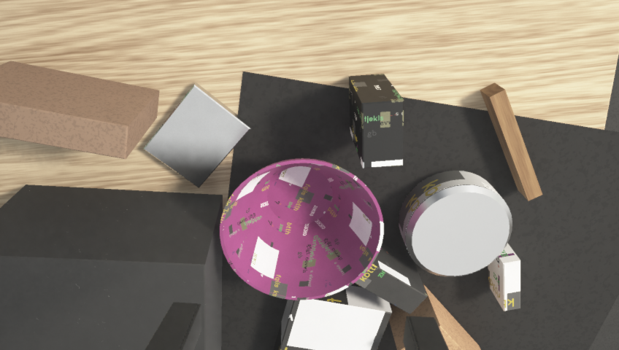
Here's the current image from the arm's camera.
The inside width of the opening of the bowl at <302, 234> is 11 cm.
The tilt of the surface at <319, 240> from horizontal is 61 degrees.
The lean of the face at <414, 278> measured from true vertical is 0 degrees.
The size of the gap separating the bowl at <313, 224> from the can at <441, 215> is 4 cm.
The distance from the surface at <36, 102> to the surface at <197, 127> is 11 cm.
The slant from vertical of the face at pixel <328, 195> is 90 degrees.
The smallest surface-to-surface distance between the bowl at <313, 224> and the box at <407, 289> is 1 cm.
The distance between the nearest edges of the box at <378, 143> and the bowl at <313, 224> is 1 cm.
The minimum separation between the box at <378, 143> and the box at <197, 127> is 8 cm.
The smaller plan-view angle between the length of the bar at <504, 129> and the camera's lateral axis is 62 degrees.
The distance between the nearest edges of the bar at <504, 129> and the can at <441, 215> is 2 cm.
